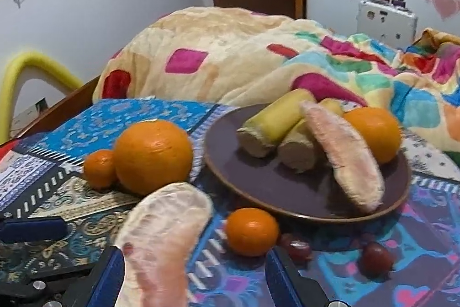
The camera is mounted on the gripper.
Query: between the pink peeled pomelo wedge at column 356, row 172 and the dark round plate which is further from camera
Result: the dark round plate
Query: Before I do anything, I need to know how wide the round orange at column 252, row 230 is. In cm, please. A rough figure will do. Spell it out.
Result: three centimetres
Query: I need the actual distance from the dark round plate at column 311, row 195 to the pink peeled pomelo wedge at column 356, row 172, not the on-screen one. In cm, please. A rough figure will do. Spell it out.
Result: four centimetres
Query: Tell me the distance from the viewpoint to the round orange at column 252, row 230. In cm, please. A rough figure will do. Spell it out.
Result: sixteen centimetres
